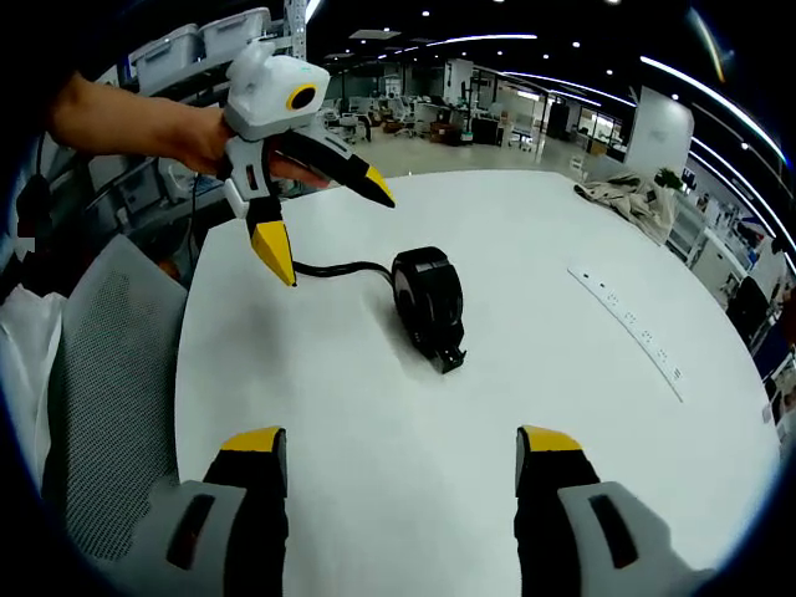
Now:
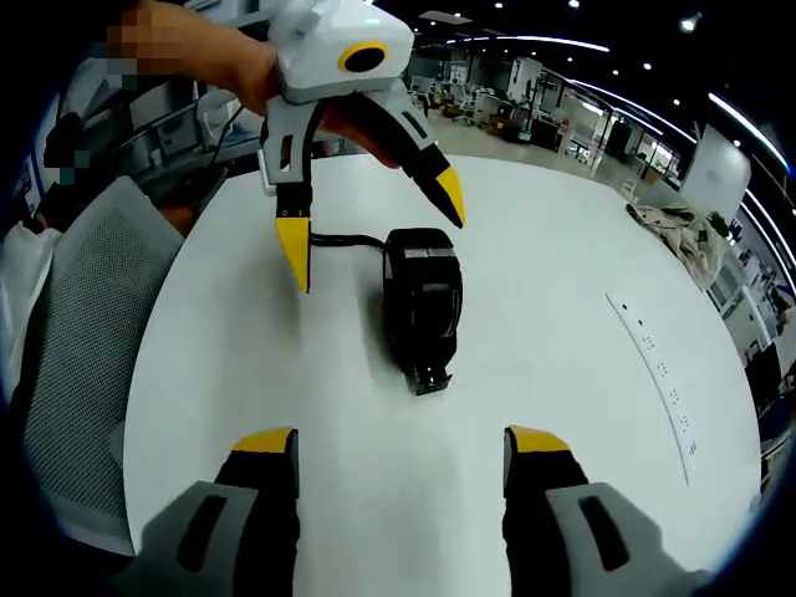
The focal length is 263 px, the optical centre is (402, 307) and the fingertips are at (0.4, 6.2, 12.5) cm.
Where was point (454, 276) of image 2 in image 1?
[454, 279]
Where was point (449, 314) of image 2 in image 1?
[455, 306]
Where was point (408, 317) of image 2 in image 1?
[429, 313]
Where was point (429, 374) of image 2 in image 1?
[448, 355]
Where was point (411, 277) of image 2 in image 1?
[424, 285]
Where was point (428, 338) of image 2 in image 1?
[443, 328]
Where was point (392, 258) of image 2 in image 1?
[406, 273]
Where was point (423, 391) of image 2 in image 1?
[447, 368]
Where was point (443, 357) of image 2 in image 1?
[456, 339]
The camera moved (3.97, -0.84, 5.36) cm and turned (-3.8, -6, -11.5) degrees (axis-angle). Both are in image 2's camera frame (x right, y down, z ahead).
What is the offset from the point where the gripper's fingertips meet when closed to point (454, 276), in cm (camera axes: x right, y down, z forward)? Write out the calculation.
Match in image 1: (454, 279)
Lens distortion: small
Corrected for the turn = (454, 279) rotated by (3.8, 6, 11.5) degrees = (490, 274)
Shift in x = 490 - 454 = 36 px
Pixels from centre = 490 - 402 = 88 px
Depth = (focal length * move right - pixels from centre * move ahead) / shift = (263 * 3.97 - 88 * 5.36) / 36 = (1044.11 - 471.68) / 36 = 572.43 / 36 = 15.9 cm
Right of the camera = (x - centre x) * depth / focal length = (454 - 402) * 15.9 / 263 = 3.1 cm
Down from the camera = (y - centre y) * depth / focal length = (276 - 307) * 15.9 / 263 = -1.9 cm
Offset = (right, down, depth) - fingertips = (3.1, -1.9, 15.9) - (0.4, 6.2, 12.5) = (2.7, -8.1, 3.4) cm
Would the fingertips close on that exact spot? no
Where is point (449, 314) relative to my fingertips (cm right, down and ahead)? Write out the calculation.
Match in image 1: (455, 306)
Lens distortion: small
Corrected for the turn = (455, 306) rotated by (3.8, 6, 11.5) degrees = (485, 302)
Shift in x = 485 - 449 = 36 px
Pixels from centre = 485 - 402 = 83 px
Depth = (focal length * move right - pixels from centre * move ahead) / shift = (263 * 3.97 - 83 * 5.36) / 36 = (1044.11 - 444.88) / 36 = 599.23 / 36 = 16.6 cm
Right of the camera = (x - centre x) * depth / focal length = (449 - 402) * 16.6 / 263 = 3.0 cm
Down from the camera = (y - centre y) * depth / focal length = (314 - 307) * 16.6 / 263 = 0.4 cm
Offset = (right, down, depth) - fingertips = (3.0, 0.4, 16.6) - (0.4, 6.2, 12.5) = (2.6, -5.8, 4.1) cm
Would the fingertips close on that exact spot? no
